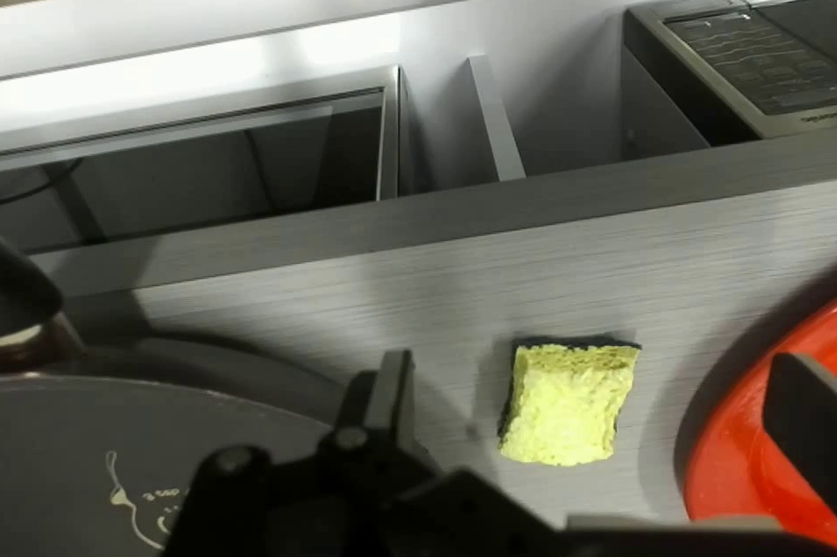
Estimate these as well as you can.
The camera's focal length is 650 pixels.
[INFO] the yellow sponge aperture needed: 2.0 in
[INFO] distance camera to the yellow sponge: 11.1 in
